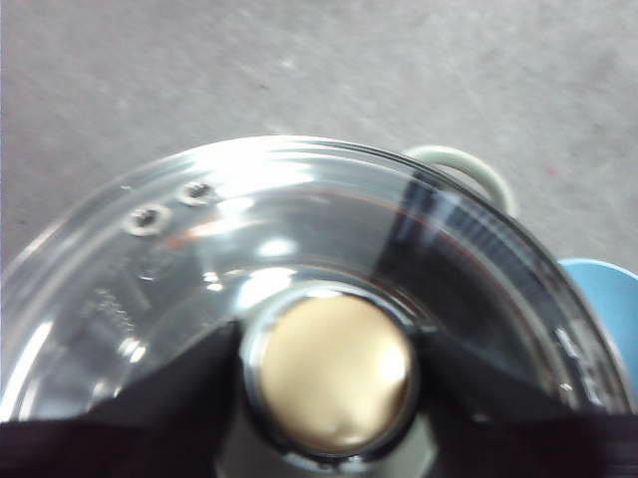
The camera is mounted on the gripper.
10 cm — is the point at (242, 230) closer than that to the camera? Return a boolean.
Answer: false
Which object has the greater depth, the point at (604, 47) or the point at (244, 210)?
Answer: the point at (604, 47)
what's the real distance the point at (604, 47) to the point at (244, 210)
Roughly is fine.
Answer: ~50 cm
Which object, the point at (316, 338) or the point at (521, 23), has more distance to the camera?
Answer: the point at (521, 23)
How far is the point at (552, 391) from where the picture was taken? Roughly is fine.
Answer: ~17 cm
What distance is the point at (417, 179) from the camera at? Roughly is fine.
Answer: ~20 cm
